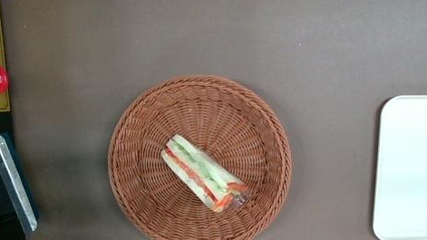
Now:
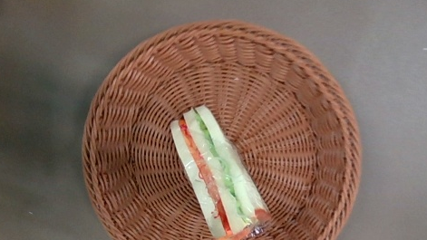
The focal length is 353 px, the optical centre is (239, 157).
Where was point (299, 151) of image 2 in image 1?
[248, 139]
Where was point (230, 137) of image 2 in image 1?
[201, 147]
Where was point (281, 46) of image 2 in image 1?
[207, 82]
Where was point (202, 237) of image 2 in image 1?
[210, 218]
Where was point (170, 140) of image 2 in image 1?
[165, 164]
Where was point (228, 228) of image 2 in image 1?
[216, 200]
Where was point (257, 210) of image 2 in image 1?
[229, 183]
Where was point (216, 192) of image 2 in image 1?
[201, 182]
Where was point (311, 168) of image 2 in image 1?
[260, 146]
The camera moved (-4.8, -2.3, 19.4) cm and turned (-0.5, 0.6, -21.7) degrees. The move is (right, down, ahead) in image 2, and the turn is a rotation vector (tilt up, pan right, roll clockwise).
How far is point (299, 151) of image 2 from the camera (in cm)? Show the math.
Same point in image 1: (248, 139)
Lens distortion: small
With the camera's turn undone = (248, 139) rotated by (0.5, -0.6, 21.7) degrees = (251, 140)
Shift in x = 251 − 299 = -48 px
Pixels from centre = 251 − 239 = 12 px
Depth = (focal length × move right − pixels from centre × move ahead) ÷ shift = (353 × (-4.8) − 12 × 19.4) ÷ (-48) = (-1694.4 − 232.8) ÷ (-48) = -1927.2 ÷ (-48) = 40.1 cm
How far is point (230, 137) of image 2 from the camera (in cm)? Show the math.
Same point in image 1: (201, 147)
Lens distortion: small
With the camera's turn undone = (201, 147) rotated by (0.5, -0.6, 21.7) degrees = (204, 130)
Shift in x = 204 − 230 = -26 px
Pixels from centre = 204 − 239 = -35 px
Depth = (focal length × move right − pixels from centre × move ahead) ÷ shift = (353 × (-4.8) − (-35) × 19.4) ÷ (-26) = (-1694.4 − (-679)) ÷ (-26) = -1015.4 ÷ (-26) = 39.1 cm
